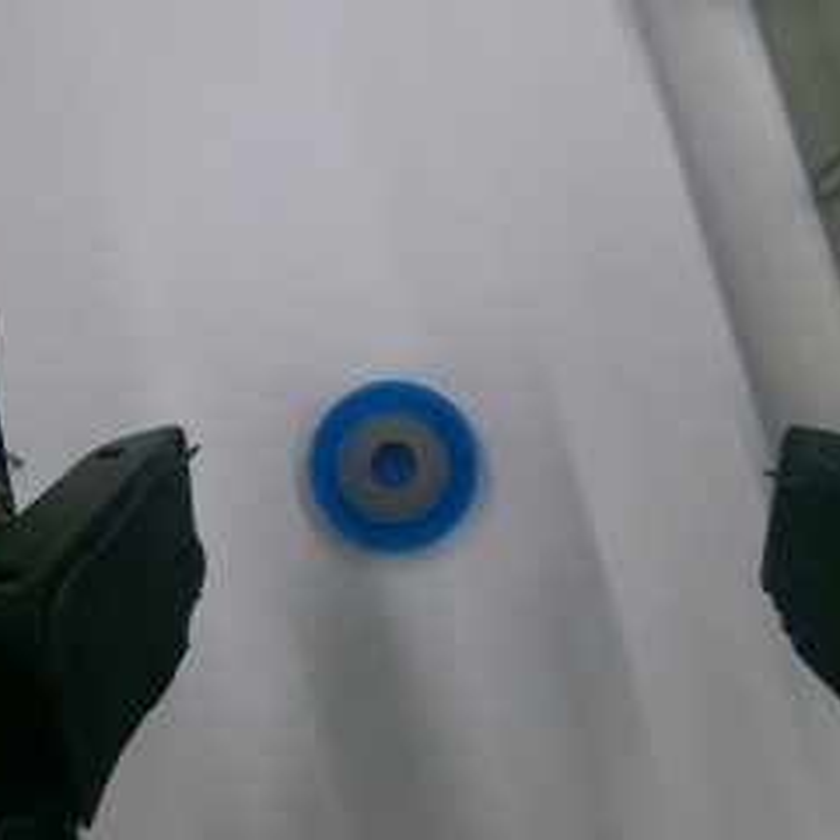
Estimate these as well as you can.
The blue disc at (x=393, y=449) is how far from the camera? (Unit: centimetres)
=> 13.2 centimetres
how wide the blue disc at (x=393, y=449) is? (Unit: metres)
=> 0.029 metres
